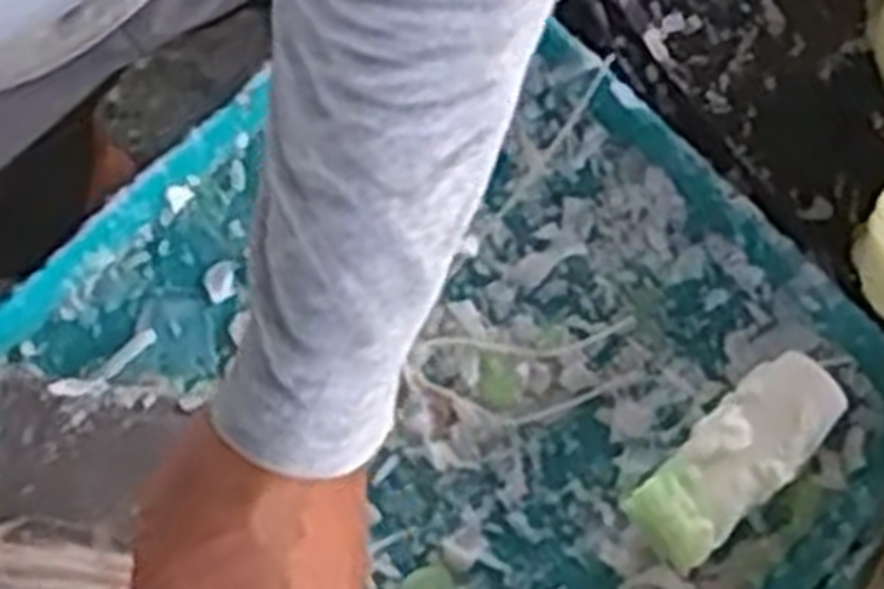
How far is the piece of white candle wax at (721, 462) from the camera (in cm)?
60.6
